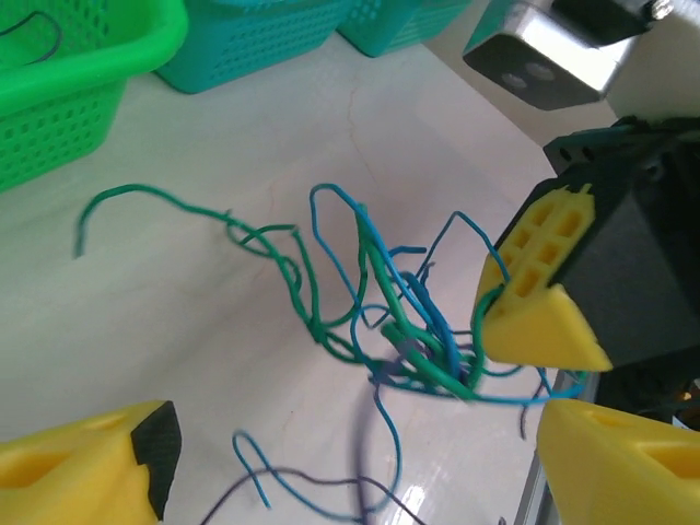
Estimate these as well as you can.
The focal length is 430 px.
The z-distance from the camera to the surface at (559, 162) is 0.183 m.
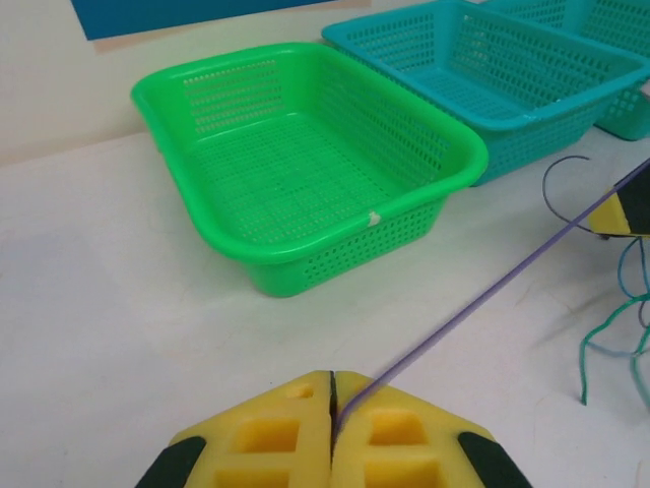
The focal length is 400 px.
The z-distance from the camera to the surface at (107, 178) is 0.499 m.
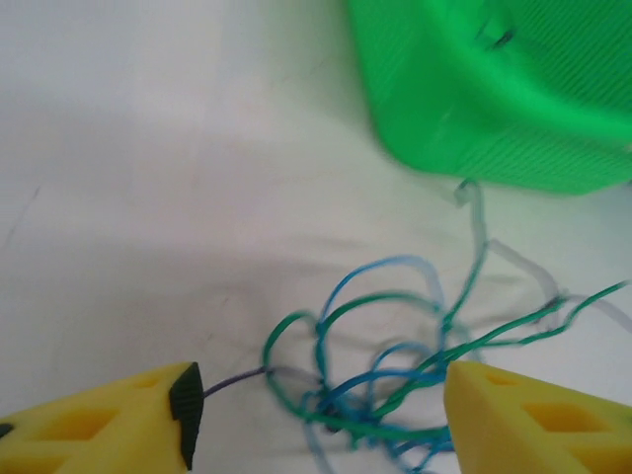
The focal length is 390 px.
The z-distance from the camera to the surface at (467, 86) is 0.170 m.
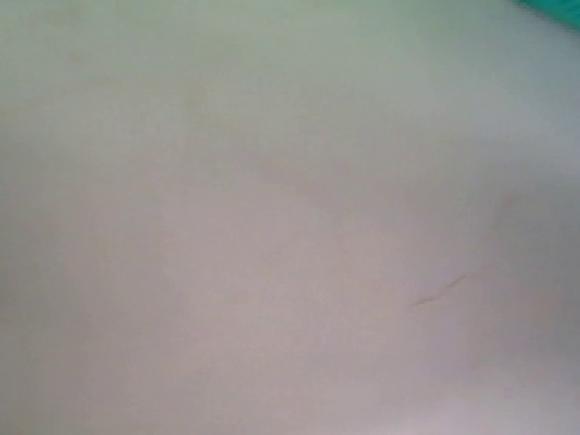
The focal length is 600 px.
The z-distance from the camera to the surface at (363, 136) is 0.213 m.
